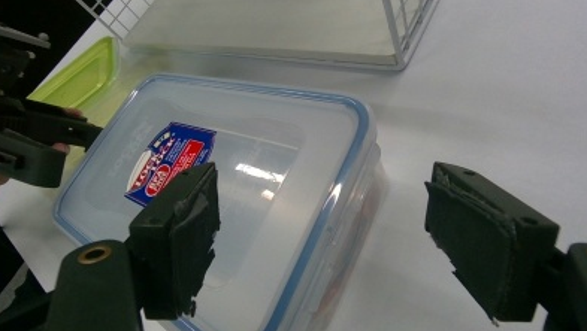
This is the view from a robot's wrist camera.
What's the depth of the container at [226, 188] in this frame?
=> Approx. 15.2 cm.
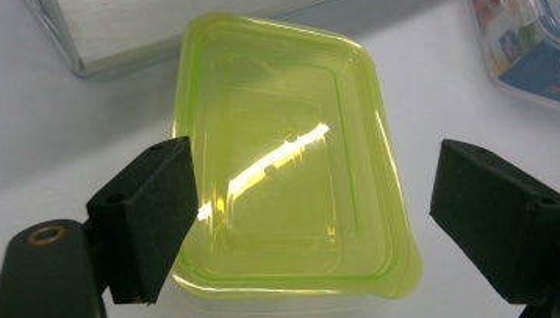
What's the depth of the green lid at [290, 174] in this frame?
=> Approx. 16.4 cm.
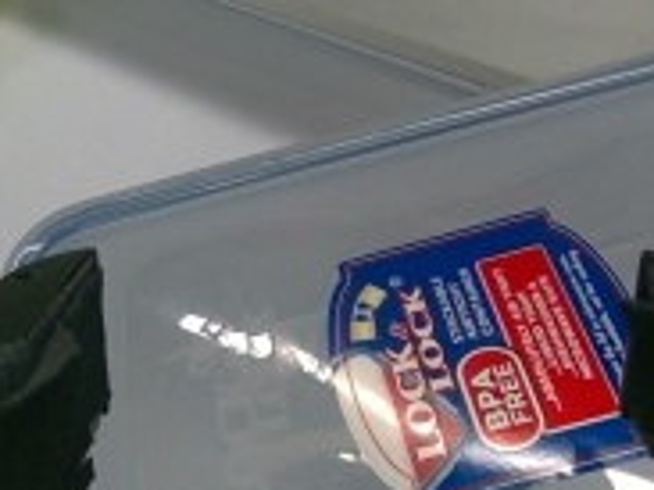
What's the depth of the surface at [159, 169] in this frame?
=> Approx. 27.8 cm.
